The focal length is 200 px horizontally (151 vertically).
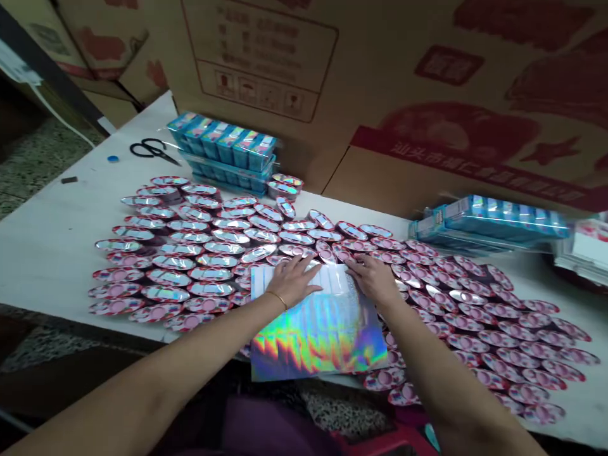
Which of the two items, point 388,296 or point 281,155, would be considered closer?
point 388,296

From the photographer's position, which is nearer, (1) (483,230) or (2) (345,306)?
(2) (345,306)

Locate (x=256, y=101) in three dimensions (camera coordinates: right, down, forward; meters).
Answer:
(-0.094, -0.329, 0.389)

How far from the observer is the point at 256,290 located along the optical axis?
404mm

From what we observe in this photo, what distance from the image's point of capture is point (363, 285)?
409mm

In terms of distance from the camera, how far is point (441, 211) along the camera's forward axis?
521 millimetres

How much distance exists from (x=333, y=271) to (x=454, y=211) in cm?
33.7

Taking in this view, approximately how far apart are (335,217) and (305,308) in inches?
13.51

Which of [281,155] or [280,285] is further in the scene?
[281,155]

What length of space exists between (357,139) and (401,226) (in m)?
0.374

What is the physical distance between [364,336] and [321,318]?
97 millimetres

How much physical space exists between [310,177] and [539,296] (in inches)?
35.30

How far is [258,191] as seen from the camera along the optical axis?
54.0 cm

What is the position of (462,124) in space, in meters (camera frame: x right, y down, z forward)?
(0.263, -0.230, 0.353)

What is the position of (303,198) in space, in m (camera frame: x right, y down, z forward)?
(-0.004, -0.117, 0.602)

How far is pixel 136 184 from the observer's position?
537mm

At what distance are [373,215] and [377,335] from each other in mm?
419

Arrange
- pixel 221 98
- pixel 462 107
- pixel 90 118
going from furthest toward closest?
pixel 90 118 > pixel 221 98 > pixel 462 107

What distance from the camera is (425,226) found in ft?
1.845

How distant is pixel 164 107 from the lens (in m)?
0.695

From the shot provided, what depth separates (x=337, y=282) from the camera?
44.3 centimetres

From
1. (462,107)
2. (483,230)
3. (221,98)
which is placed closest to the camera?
(462,107)

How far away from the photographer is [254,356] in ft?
1.161
